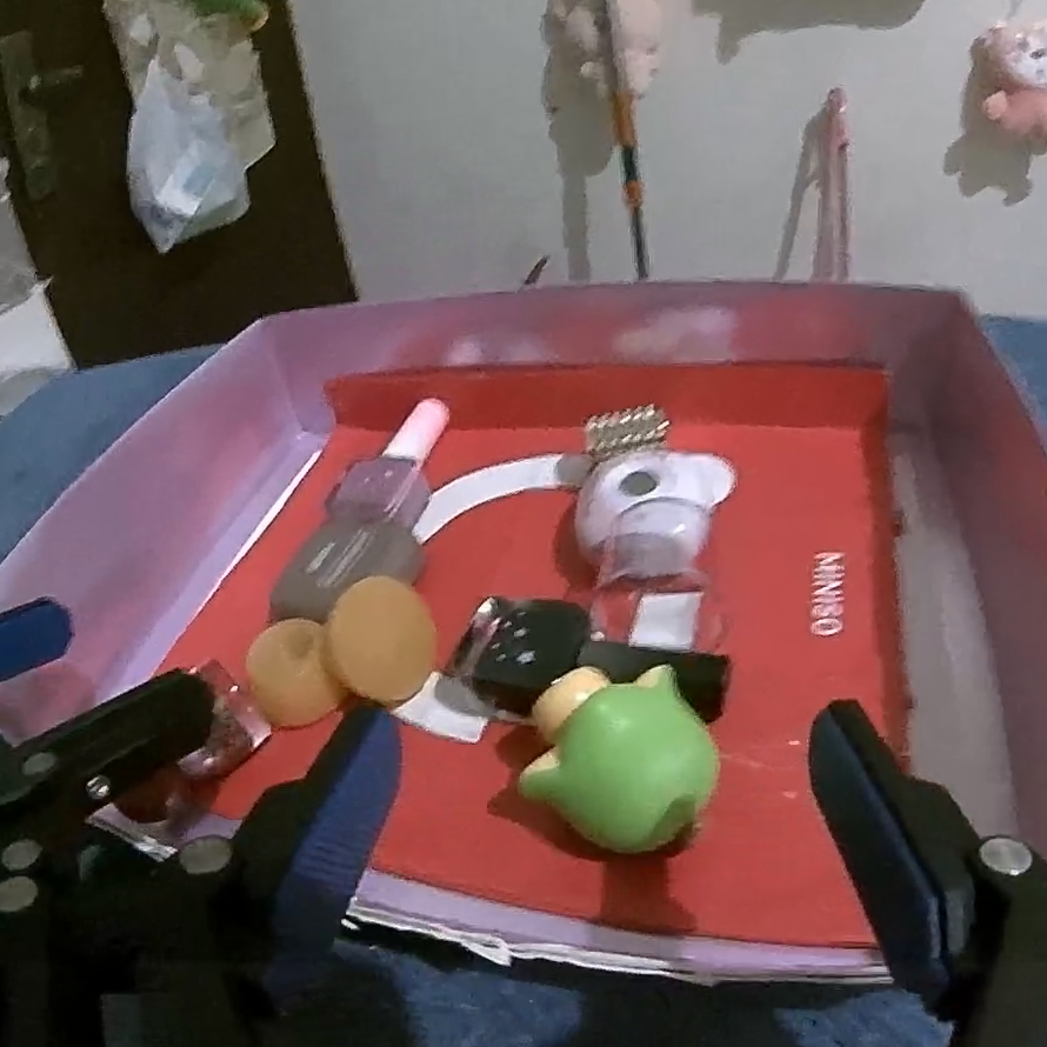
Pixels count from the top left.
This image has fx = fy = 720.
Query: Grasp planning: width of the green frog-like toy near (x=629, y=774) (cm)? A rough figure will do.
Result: roughly 4 cm
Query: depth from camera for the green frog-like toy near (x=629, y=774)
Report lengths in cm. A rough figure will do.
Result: roughly 15 cm
